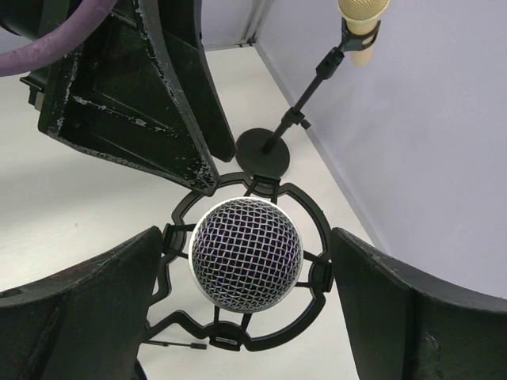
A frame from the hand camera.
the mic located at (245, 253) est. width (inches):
2
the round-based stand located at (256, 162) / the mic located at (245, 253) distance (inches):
19
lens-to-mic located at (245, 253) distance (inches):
5
